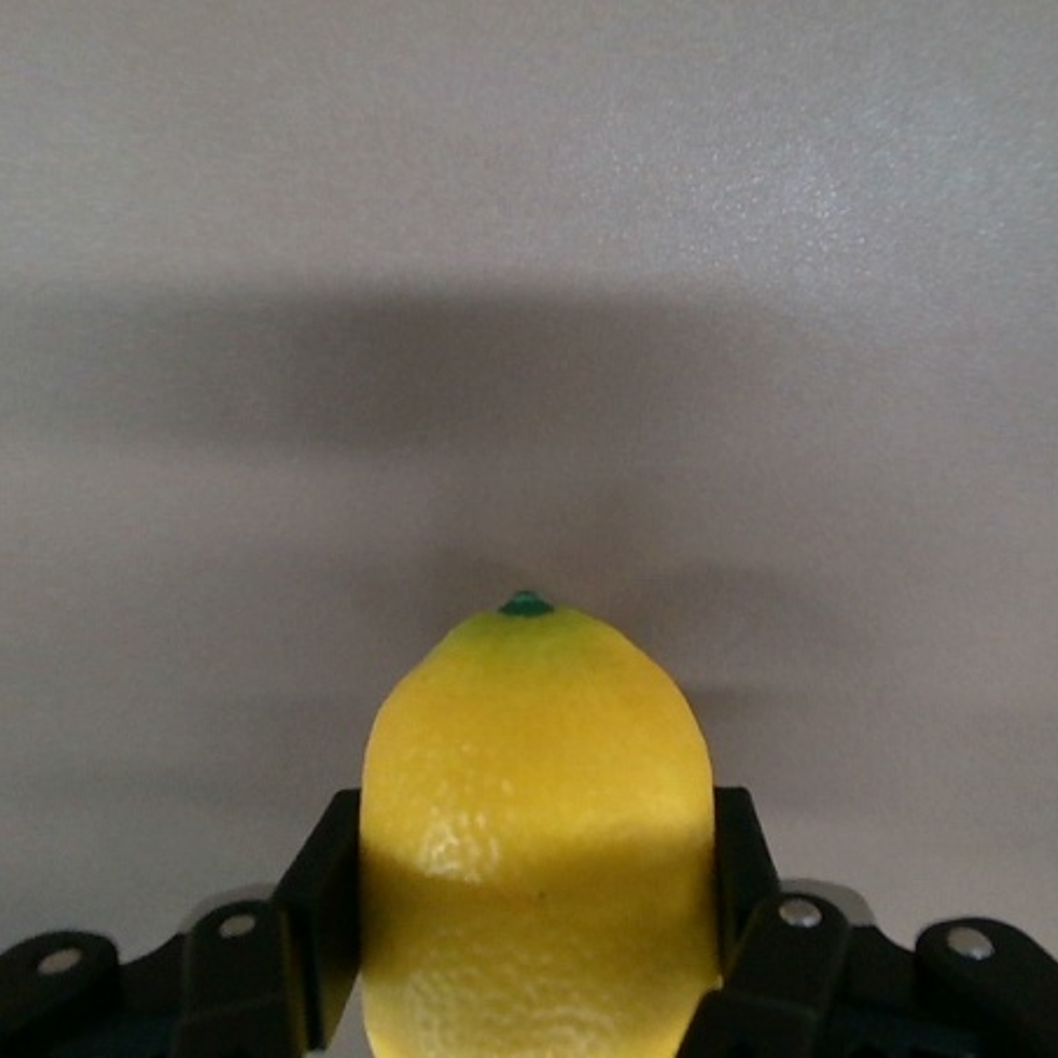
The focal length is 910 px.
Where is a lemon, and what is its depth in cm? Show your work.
Position in the image: (536, 767)
Endpoints: (360, 825), (711, 825)
Span in pixels = 711 - 360 = 351 px
True span ~ 5.3 cm
Distance = focal length * true span / span in pixels = 910 * 5.3 / 351 = 13.7 cm
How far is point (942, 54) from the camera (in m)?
0.152
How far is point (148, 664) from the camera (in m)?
0.185
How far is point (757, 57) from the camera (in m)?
0.153
